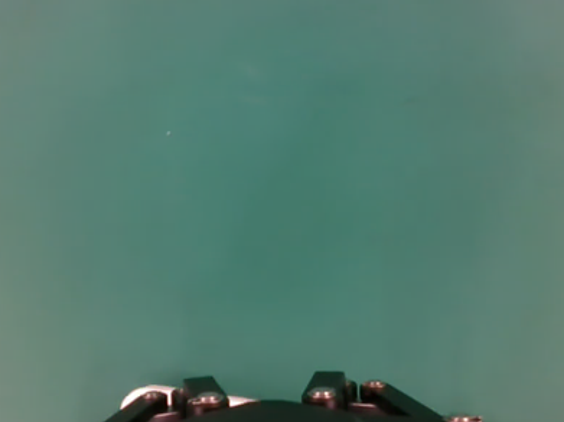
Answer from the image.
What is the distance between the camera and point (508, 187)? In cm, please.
37.0
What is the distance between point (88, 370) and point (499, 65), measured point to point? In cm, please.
29.5
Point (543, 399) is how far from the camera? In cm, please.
34.4
